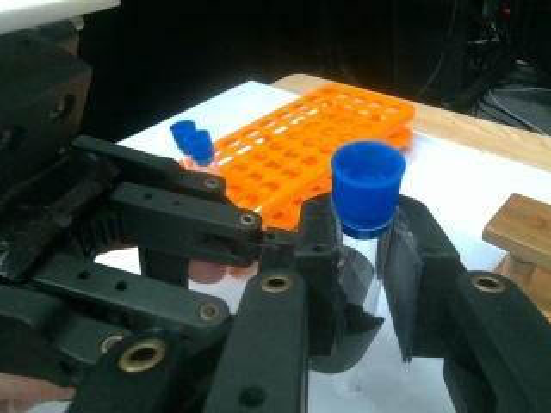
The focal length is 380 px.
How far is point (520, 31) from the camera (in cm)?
181.3
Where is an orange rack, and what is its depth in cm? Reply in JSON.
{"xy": [274, 155], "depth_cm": 33.2}
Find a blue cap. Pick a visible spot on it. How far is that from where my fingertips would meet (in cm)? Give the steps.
Where the fingertips would meet: at (352, 228), depth ≈ 11.2 cm
Blue cap: at (367, 162), depth ≈ 7.2 cm
Forward = object depth − fingertip depth = 7.2 − 11.2 = -4.0 cm
Right of the fingertips ≈ 0.0 cm
Down from the fingertips ≈ -1.5 cm
Total distance = √(forward² + right² + down²) = √((-4.0)² + 0.0² + (-1.5)²) = 4.3 cm
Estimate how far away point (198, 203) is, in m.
0.127
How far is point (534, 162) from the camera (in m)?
0.387
